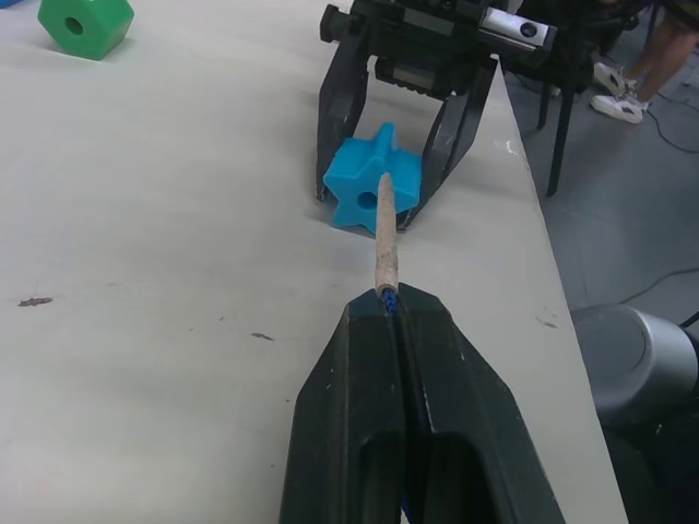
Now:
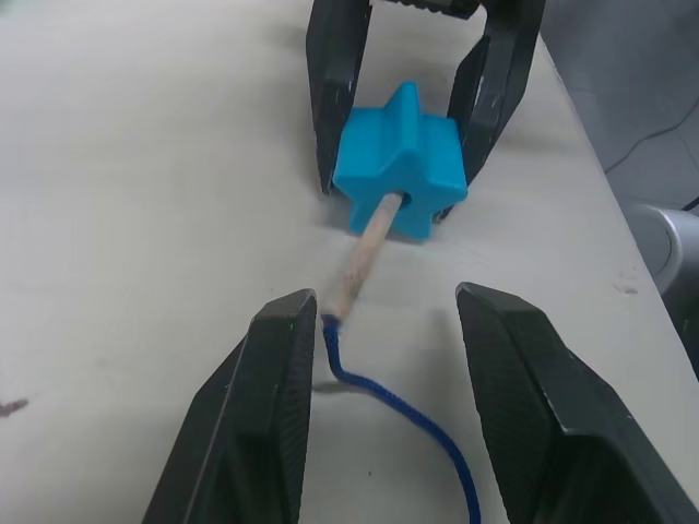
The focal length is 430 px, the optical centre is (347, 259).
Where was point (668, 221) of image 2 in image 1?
[647, 322]
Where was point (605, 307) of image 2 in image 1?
[529, 332]
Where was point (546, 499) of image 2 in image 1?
on the gripper
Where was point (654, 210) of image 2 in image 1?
[635, 311]
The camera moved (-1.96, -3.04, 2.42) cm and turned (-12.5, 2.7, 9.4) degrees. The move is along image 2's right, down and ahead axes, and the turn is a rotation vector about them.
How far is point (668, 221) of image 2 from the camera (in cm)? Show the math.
Same point in image 1: (647, 322)
Lens distortion: too large to triangulate
Estimated depth ≈ 29.1 cm
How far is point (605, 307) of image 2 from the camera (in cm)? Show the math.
Same point in image 1: (529, 332)
Lens distortion: small
Corrected for the turn = (529, 332) rotated by (12.5, -2.7, -9.4) degrees = (506, 209)
Parallax in x = 506 - 605 = -99 px
Pixels from centre = 506 - 347 = 159 px
Depth = (focal length × move right - pixels from centre × move ahead) / parallax = (430 × (-1.96) - 159 × 2.42) / (-99) = (-842.8 - 384.78) / (-99) = -1227.58 / (-99) = 12.4 cm
